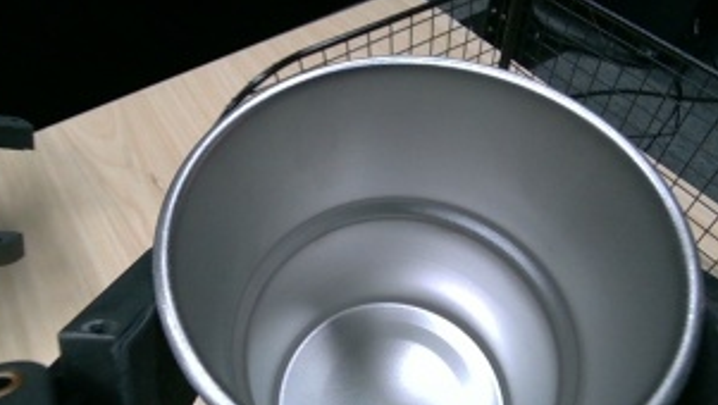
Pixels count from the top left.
How much distance separates the camera from the surface at <287, 222>? No need to be exact.
From the lens, the surface at <287, 222> is about 10 centimetres away.

Work out how far the cup @ <423, 296> is from the camera's viewpoint. No need to be exact.
Measured from the camera, the cup @ <423, 296> is 13 centimetres away.

distance from camera to the surface at <537, 306>? No need to be exact.
Looking through the camera, the surface at <537, 306> is about 10 centimetres away.

Can you estimate how far the cup @ <423, 296> is from the surface at <604, 191>? No need to be exact.
The estimated distance from the cup @ <423, 296> to the surface at <604, 191> is 6 centimetres.

Could you work out the distance between the surface at <392, 89> and the surface at <537, 306>? No need to be exact.
The real-world distance between the surface at <392, 89> and the surface at <537, 306> is approximately 5 centimetres.

Looking at this photo, what's the depth of the surface at <604, 191>? No need to be exact.
The surface at <604, 191> appears at a camera distance of 8 centimetres.

